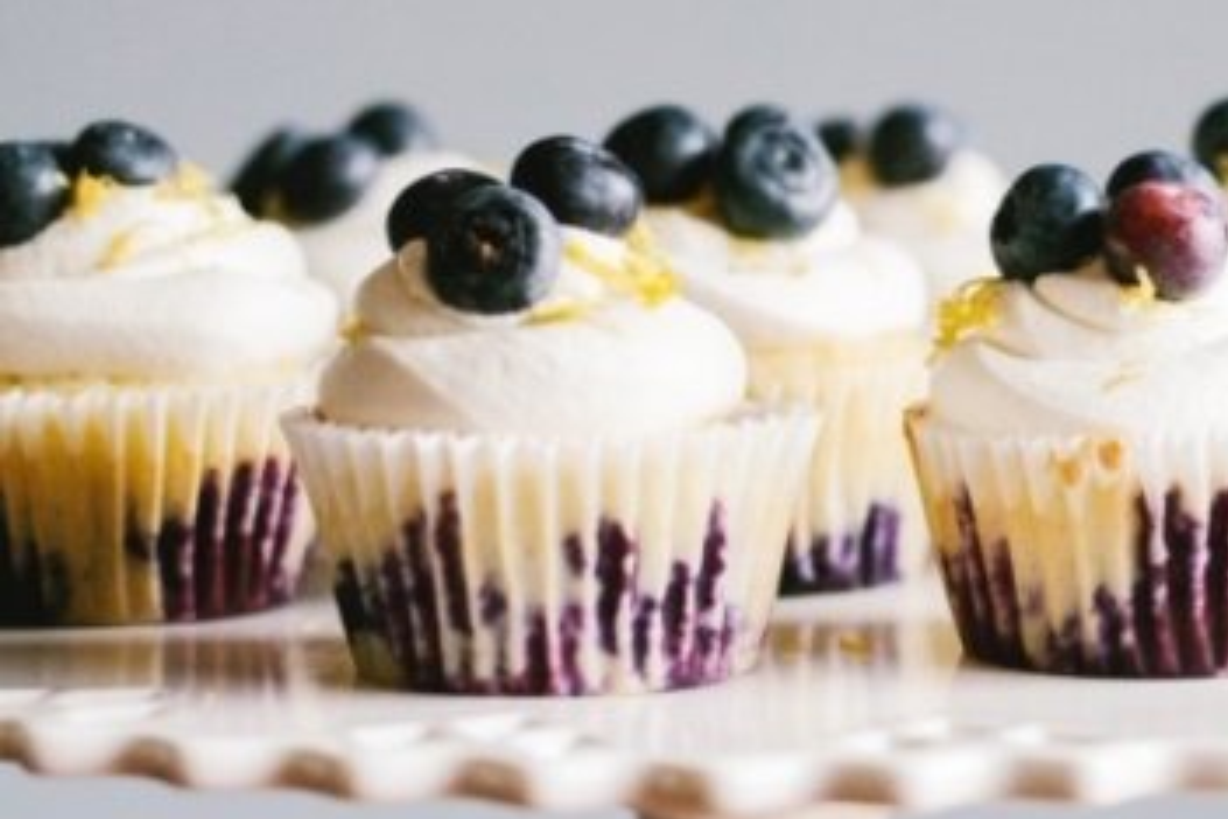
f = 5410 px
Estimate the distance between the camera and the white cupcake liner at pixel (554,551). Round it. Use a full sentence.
The distance from the camera to the white cupcake liner at pixel (554,551) is 27 inches.

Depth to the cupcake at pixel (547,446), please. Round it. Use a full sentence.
The cupcake at pixel (547,446) appears at a camera distance of 27 inches.

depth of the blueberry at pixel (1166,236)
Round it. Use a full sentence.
The distance between the camera and the blueberry at pixel (1166,236) comes out to 28 inches.

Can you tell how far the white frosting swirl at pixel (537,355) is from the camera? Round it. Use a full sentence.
The distance between the camera and the white frosting swirl at pixel (537,355) comes out to 27 inches.

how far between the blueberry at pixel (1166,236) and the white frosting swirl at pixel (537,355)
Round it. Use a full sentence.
The Euclidean distance from the blueberry at pixel (1166,236) to the white frosting swirl at pixel (537,355) measures 3 inches.

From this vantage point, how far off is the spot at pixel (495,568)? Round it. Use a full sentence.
From where the picture was taken, the spot at pixel (495,568) is about 27 inches away.

